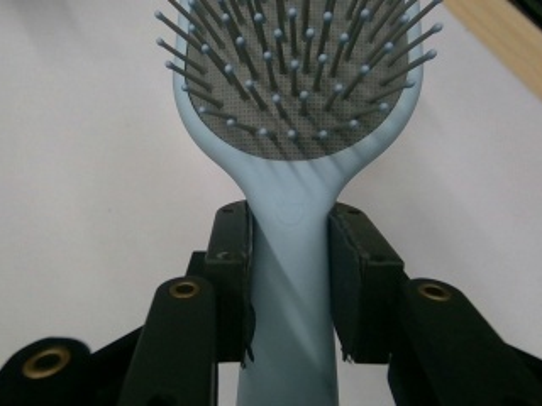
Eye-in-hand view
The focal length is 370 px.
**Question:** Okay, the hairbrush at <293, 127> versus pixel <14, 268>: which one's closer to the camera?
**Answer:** hairbrush at <293, 127>

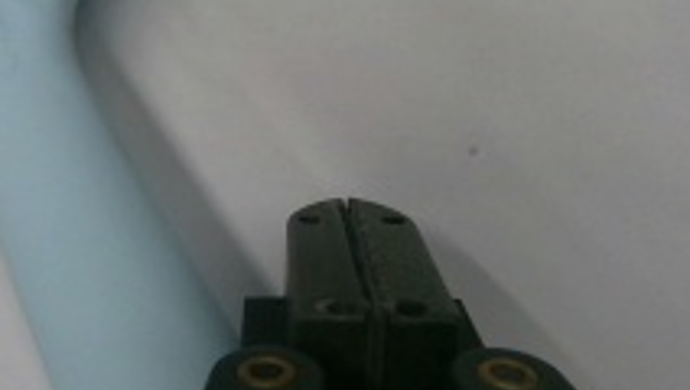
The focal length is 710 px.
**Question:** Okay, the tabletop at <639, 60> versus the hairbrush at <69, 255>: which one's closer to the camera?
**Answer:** hairbrush

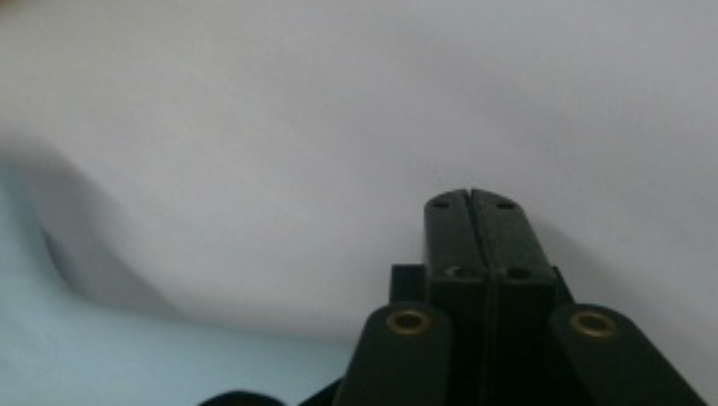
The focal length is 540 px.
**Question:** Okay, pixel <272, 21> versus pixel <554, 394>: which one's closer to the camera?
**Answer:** pixel <554, 394>

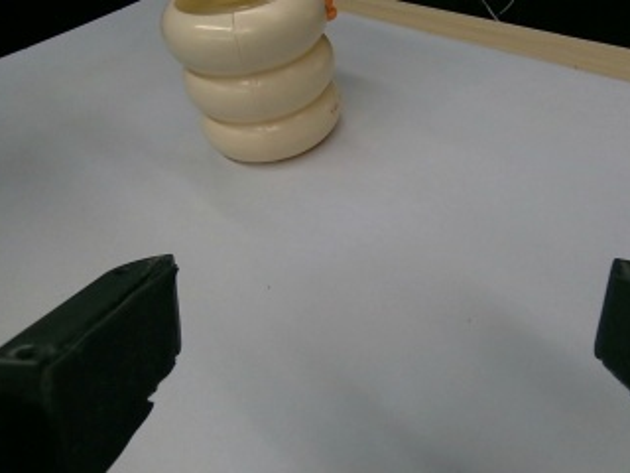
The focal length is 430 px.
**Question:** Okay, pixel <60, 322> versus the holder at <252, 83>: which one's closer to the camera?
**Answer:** pixel <60, 322>

